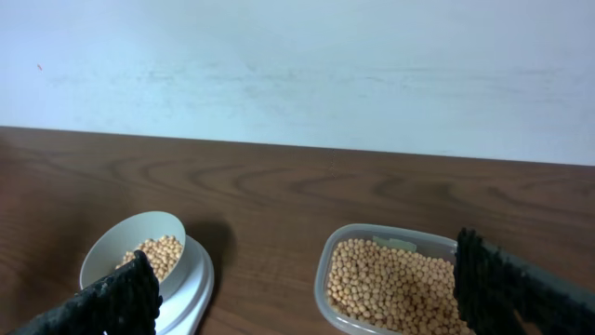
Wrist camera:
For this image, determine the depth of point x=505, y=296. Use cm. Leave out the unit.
6.8

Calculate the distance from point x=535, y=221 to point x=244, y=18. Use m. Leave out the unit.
0.507

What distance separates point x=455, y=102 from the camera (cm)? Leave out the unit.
46.4

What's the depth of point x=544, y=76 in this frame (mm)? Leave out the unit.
409

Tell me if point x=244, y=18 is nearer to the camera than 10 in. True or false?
false

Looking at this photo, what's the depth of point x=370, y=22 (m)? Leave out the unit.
0.419

